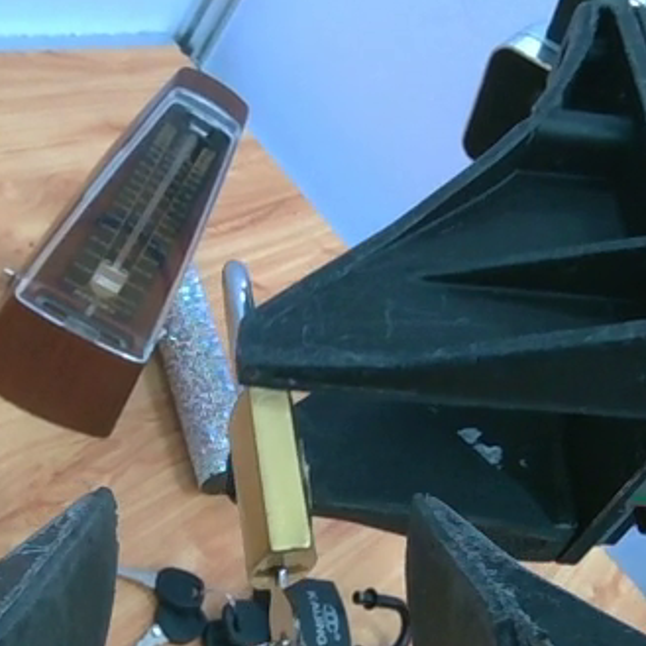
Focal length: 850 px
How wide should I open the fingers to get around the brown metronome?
6.6 centimetres
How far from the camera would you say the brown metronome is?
45.5 centimetres
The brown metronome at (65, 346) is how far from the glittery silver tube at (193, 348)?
10.3 centimetres
